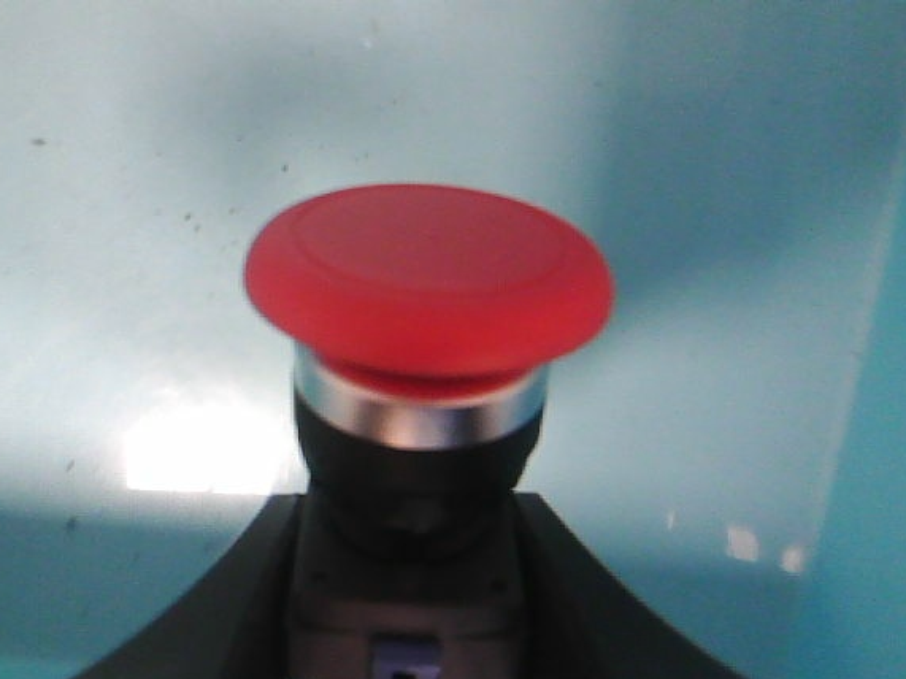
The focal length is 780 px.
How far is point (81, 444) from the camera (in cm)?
18.2
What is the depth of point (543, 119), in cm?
16.3
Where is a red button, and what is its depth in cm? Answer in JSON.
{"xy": [429, 284], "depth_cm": 8.0}
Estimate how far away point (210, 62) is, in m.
0.160
